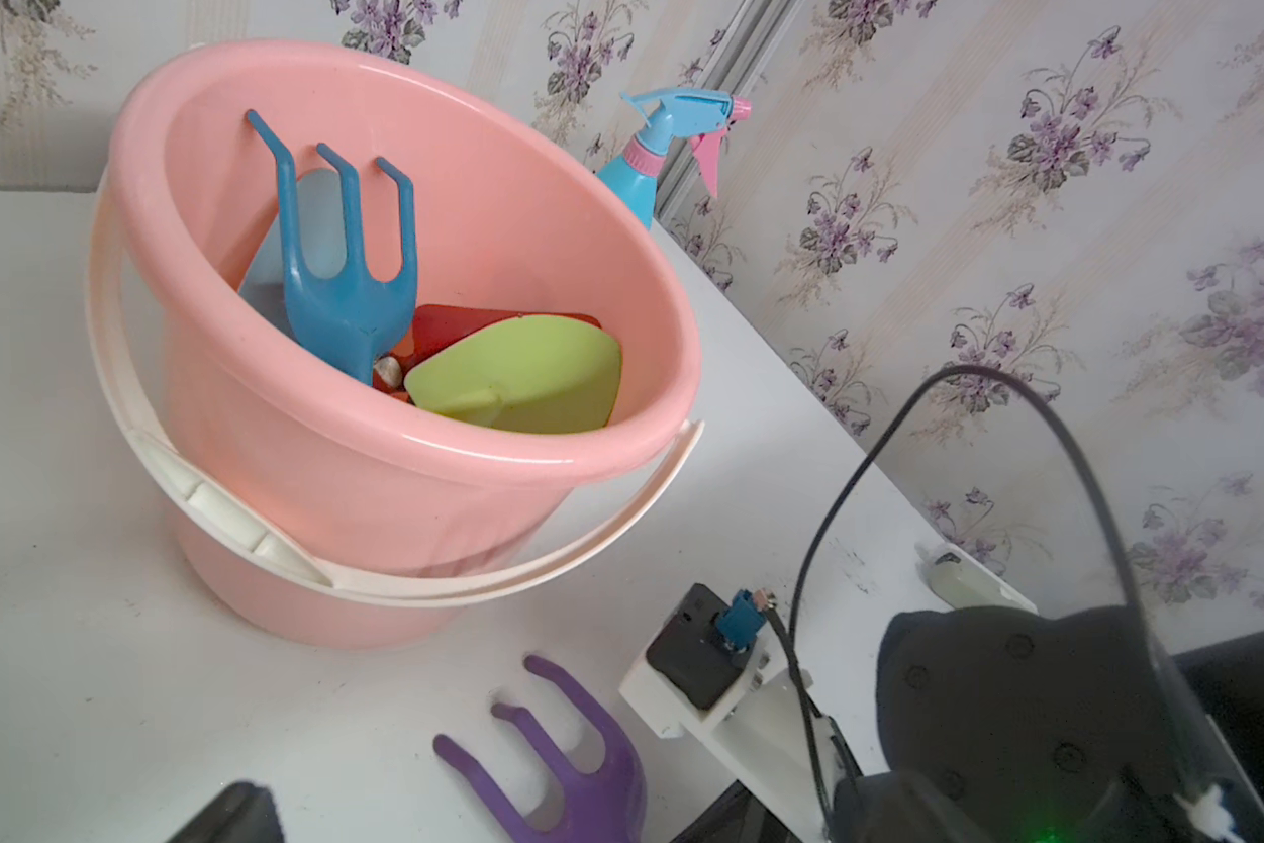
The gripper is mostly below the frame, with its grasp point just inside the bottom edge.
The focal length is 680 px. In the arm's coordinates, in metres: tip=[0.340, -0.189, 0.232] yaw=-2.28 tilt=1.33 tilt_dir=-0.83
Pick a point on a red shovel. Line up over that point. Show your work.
Red shovel: at (460, 326)
Going straight down, the gripper lands: below the picture
Error right in the picture ≈ -0.012 m
Error up in the picture ≈ 0.238 m
Picture right, in the arm's axes = (cos(yaw), sin(yaw)) = (cos(-2.28), sin(-2.28)) = (-0.651, -0.759)
Picture up, in the arm's axes = (-sin(yaw), cos(yaw)) = (0.759, -0.651)
Move = error right × picture right + error up × picture up = -0.012 × (-0.651, -0.759) + 0.238 × (0.759, -0.651) = (0.188, -0.146) m
New position = tip + move = (0.340, -0.189) + (0.188, -0.146) = (0.528, -0.335) m
Length of the move = √(0.188² + (-0.146)²) = 0.238 m
Lined up to begin with (within 0.02 m)? 0.238 ≥ 0.02, so no
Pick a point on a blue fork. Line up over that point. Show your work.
Blue fork: at (345, 286)
Going straight down, the gripper lands: below the picture
Error right in the picture ≈ -0.065 m
Error up in the picture ≈ 0.213 m
Picture right, in the arm's axes = (cos(yaw), sin(yaw)) = (cos(-2.28), sin(-2.28)) = (-0.651, -0.759)
Picture up, in the arm's axes = (-sin(yaw), cos(yaw)) = (0.759, -0.651)
Move = error right × picture right + error up × picture up = -0.065 × (-0.651, -0.759) + 0.213 × (0.759, -0.651) = (0.204, -0.089) m
New position = tip + move = (0.340, -0.189) + (0.204, -0.089) = (0.544, -0.278) m
Length of the move = √(0.204² + (-0.089)²) = 0.223 m
Lined up to begin with (within 0.02 m)? 0.223 ≥ 0.02, so no
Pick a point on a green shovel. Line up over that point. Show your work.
Green shovel: at (522, 375)
Going straight down, the gripper lands: below the picture
Error right in the picture ≈ 0.019 m
Error up in the picture ≈ 0.208 m
Picture right, in the arm's axes = (cos(yaw), sin(yaw)) = (cos(-2.28), sin(-2.28)) = (-0.651, -0.759)
Picture up, in the arm's axes = (-sin(yaw), cos(yaw)) = (0.759, -0.651)
Move = error right × picture right + error up × picture up = 0.019 × (-0.651, -0.759) + 0.208 × (0.759, -0.651) = (0.146, -0.150) m
New position = tip + move = (0.340, -0.189) + (0.146, -0.150) = (0.486, -0.339) m
Length of the move = √(0.146² + (-0.150)²) = 0.209 m
Lined up to begin with (within 0.02 m)? 0.209 ≥ 0.02, so no
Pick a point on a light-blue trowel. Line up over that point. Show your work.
Light-blue trowel: at (265, 264)
Going straight down, the gripper lands: below the picture
Error right in the picture ≈ -0.097 m
Error up in the picture ≈ 0.214 m
Picture right, in the arm's axes = (cos(yaw), sin(yaw)) = (cos(-2.28), sin(-2.28)) = (-0.651, -0.759)
Picture up, in the arm's axes = (-sin(yaw), cos(yaw)) = (0.759, -0.651)
Move = error right × picture right + error up × picture up = -0.097 × (-0.651, -0.759) + 0.214 × (0.759, -0.651) = (0.226, -0.066) m
New position = tip + move = (0.340, -0.189) + (0.226, -0.066) = (0.566, -0.255) m
Length of the move = √(0.226² + (-0.066)²) = 0.235 m
Lined up to begin with (within 0.02 m)? 0.235 ≥ 0.02, so no
